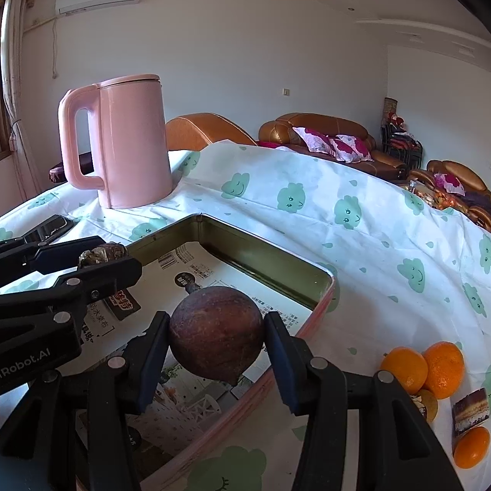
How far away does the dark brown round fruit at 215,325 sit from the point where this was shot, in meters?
Approximately 0.096 m
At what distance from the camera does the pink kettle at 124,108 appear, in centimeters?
Approximately 27.5 cm
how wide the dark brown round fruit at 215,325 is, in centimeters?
Approximately 4.3 cm
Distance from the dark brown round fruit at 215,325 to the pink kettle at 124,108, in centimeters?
Approximately 33.1 cm
